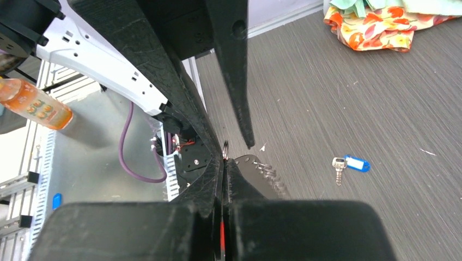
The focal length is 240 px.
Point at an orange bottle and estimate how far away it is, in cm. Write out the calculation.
Position in the image: (24, 99)
Endpoints: (25, 117), (40, 90)
Apparent size = sqrt((40 - 25)^2 + (117 - 90)^2) = 31 px
True size ≈ 7.9 cm
Depth = focal length * true size / apparent size = 240 * 7.9 / 31 = 61.2 cm
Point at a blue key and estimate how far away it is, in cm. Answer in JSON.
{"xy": [357, 163], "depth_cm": 43.3}
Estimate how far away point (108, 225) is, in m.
0.03
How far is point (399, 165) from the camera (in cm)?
41.7
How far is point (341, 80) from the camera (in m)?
0.52
